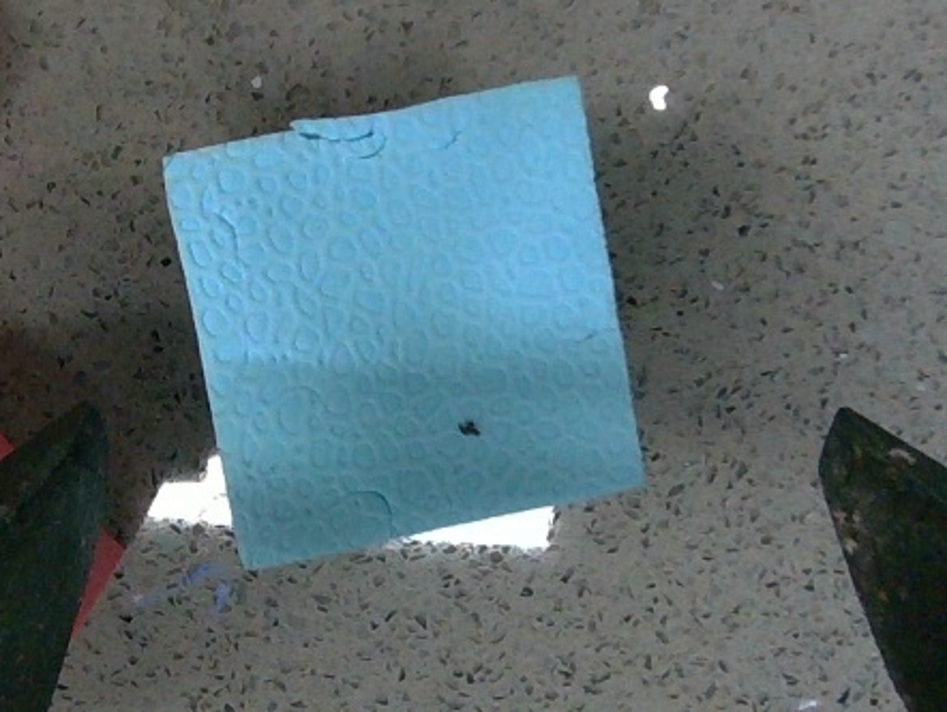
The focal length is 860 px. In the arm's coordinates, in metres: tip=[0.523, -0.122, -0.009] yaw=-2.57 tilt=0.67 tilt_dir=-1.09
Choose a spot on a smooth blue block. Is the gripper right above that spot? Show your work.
Smooth blue block: pixel (406, 314)
Where the gripper would land: (443, 434)
Error right in the image ≈ -0.006 m
Error up in the image ≈ 0.015 m
Image right, in the arm's axes = (cos(yaw), sin(yaw)) = (cos(-2.57), sin(-2.57)) = (-0.841, -0.541)
Image up, in the arm's axes = (-sin(yaw), cos(yaw)) = (0.541, -0.841)
Move = error right * image right + error up * image up = -0.006 * (-0.841, -0.541) + 0.015 * (0.541, -0.841) = (0.013, -0.009) m
Target = tip + move = (0.523, -0.122) + (0.013, -0.009) = (0.536, -0.131) m
Length of the move = sqrt(0.013^2 + (-0.009)^2) = 0.016 m
Lined up (within 0.02 m)? 0.016 < 0.02, so yes
